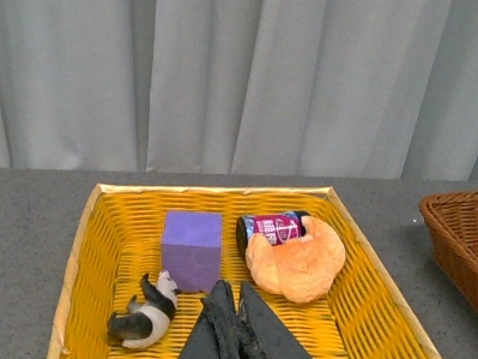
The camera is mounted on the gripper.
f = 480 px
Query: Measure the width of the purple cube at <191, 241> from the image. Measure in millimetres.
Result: approx. 55 millimetres
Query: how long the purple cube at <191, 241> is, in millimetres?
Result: approx. 79 millimetres
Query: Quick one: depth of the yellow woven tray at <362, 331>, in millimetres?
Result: approx. 420 millimetres
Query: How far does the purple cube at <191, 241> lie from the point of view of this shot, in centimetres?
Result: approx. 44.9 centimetres
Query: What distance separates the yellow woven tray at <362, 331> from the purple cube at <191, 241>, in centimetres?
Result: approx. 17.2 centimetres
